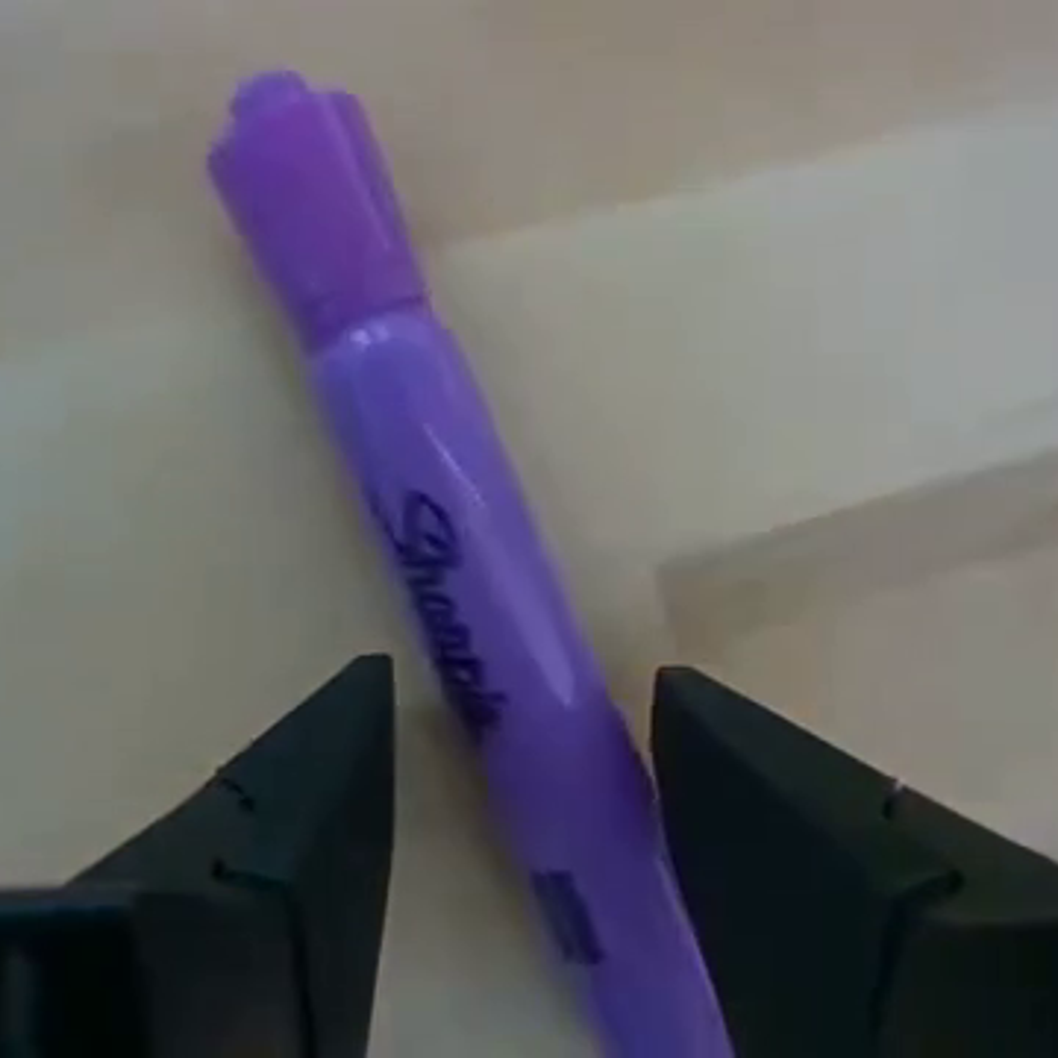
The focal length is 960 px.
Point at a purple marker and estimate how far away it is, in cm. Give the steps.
Position in the image: (436, 630)
Opposite edges: (409, 604), (543, 544)
Size in the image = sqrt((543 - 409)^2 + (604 - 544)^2) = 147 px
True size ≈ 1.5 cm
Depth = focal length * true size / size in the image = 960 * 1.5 / 147 = 9.8 cm
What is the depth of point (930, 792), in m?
0.120
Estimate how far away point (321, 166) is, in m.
0.096
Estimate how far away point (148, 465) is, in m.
0.109
